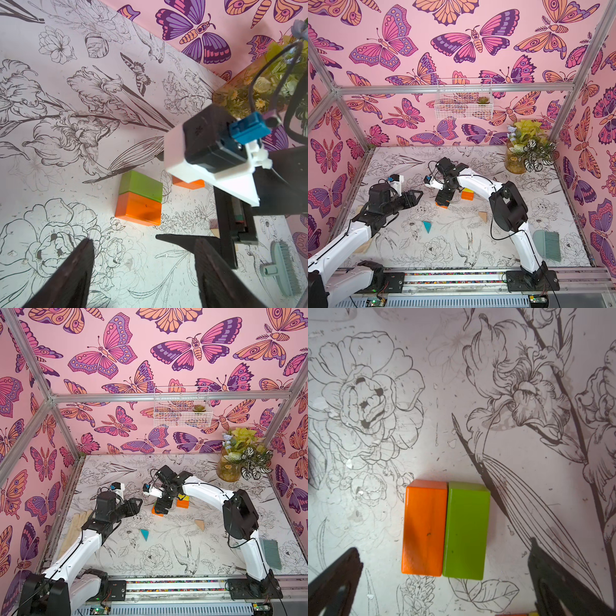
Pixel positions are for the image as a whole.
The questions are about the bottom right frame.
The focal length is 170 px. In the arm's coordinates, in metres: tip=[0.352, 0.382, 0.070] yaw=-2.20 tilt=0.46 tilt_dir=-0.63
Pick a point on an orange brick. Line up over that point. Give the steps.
Orange brick: at (424, 526)
Where the gripper would land: (444, 534)
Error right in the picture ~ -0.014 m
Error up in the picture ~ 0.006 m
Picture right, in the arm's axes = (cos(yaw), sin(yaw)) = (cos(-2.20), sin(-2.20)) = (-0.589, -0.808)
Picture up, in the arm's axes = (-sin(yaw), cos(yaw)) = (0.808, -0.589)
Move = error right * picture right + error up * picture up = -0.014 * (-0.589, -0.808) + 0.006 * (0.808, -0.589) = (0.013, 0.008) m
Target = tip + move = (0.352, 0.382) + (0.013, 0.008) = (0.365, 0.390) m
Length of the move = sqrt(0.013**2 + 0.008**2) = 0.015 m
Lined up before moving (within 0.02 m)? 0.015 < 0.02, so yes
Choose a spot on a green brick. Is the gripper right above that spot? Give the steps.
Green brick: at (466, 530)
Where the gripper would land: (444, 534)
Error right in the picture ~ 0.016 m
Error up in the picture ~ 0.004 m
Picture right, in the arm's axes = (cos(yaw), sin(yaw)) = (cos(-2.20), sin(-2.20)) = (-0.589, -0.808)
Picture up, in the arm's axes = (-sin(yaw), cos(yaw)) = (0.808, -0.589)
Move = error right * picture right + error up * picture up = 0.016 * (-0.589, -0.808) + 0.004 * (0.808, -0.589) = (-0.006, -0.015) m
Target = tip + move = (0.352, 0.382) + (-0.006, -0.015) = (0.346, 0.367) m
Length of the move = sqrt((-0.006)**2 + (-0.015)**2) = 0.016 m
Lined up (within 0.02 m)? 0.016 < 0.02, so yes
